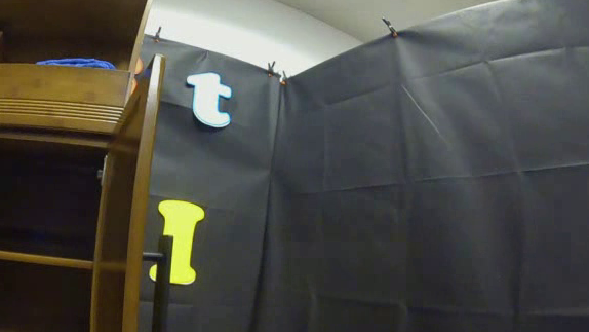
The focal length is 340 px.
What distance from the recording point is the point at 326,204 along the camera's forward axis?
3.533ft

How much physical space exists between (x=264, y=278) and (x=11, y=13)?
4.515ft

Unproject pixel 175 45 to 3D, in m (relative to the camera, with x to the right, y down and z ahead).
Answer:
(-0.470, -0.620, 1.300)

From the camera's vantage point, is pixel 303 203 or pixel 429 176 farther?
pixel 303 203

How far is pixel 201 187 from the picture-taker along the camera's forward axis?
115.6 cm

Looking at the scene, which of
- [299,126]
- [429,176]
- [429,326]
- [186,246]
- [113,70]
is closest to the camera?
[113,70]

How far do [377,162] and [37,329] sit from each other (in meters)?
1.109

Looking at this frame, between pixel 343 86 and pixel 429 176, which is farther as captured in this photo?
pixel 343 86

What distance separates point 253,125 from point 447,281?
98.2cm

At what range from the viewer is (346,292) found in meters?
0.900

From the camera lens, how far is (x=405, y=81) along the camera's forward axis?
975 millimetres

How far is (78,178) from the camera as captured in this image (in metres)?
0.706

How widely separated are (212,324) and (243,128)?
879 millimetres

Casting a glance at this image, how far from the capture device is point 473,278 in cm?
65.5

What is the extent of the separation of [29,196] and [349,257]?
35.98 inches

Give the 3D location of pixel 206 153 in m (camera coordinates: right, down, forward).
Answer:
(-0.324, -0.056, 1.202)

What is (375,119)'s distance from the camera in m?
1.035

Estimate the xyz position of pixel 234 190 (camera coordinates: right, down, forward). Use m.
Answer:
(-0.226, 0.105, 1.226)

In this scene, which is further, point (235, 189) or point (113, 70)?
point (235, 189)

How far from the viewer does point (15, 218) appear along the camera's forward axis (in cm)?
58.9

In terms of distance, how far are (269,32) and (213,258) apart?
4.816 feet

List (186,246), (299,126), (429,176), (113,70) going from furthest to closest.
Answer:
(299,126) → (186,246) → (429,176) → (113,70)

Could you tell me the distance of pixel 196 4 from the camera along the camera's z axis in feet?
5.353
